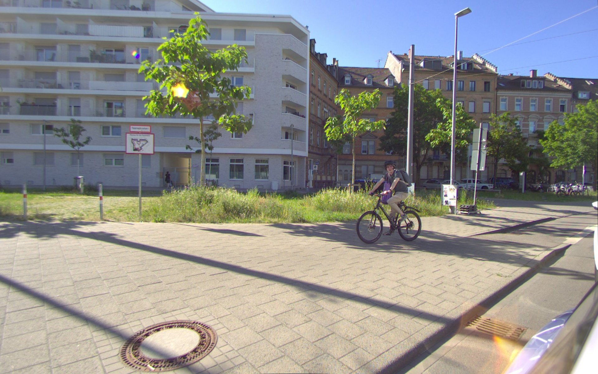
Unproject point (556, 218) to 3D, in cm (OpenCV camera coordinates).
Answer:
(1147, 149, 1358)

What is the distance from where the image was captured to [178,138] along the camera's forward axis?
33769 mm

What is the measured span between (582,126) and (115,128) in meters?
51.4

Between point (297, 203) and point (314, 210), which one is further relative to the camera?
point (297, 203)

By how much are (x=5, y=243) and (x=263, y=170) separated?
3493cm

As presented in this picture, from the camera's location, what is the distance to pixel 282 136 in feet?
115

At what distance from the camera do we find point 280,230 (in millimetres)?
7649

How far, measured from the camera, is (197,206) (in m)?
9.52

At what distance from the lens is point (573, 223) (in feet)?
38.7

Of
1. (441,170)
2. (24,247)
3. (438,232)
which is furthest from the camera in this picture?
(441,170)

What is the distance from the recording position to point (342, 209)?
40.0 ft

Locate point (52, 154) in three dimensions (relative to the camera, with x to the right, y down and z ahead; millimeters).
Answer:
(-26798, -3031, 34136)

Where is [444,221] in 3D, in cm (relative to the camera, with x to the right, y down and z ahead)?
(515, 125, 1063)

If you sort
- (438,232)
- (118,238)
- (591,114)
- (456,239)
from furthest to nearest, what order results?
(591,114) > (438,232) > (456,239) > (118,238)

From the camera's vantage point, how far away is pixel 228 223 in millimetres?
8381

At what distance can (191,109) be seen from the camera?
9.71 metres

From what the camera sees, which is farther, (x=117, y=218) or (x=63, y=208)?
(x=63, y=208)

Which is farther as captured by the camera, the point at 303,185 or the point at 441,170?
the point at 441,170

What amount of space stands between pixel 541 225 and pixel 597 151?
32.8 metres

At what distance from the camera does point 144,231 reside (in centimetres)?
692

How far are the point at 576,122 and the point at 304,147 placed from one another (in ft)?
110

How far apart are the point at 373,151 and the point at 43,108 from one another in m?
43.1

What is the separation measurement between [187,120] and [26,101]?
1769cm
